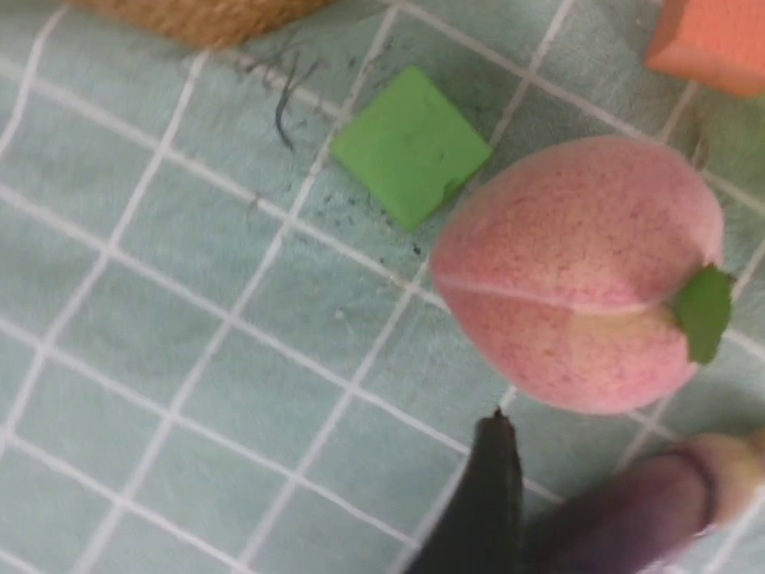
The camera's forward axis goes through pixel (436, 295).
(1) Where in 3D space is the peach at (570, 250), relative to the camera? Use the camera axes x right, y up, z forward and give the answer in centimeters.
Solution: (3.3, 1.1, 18.0)
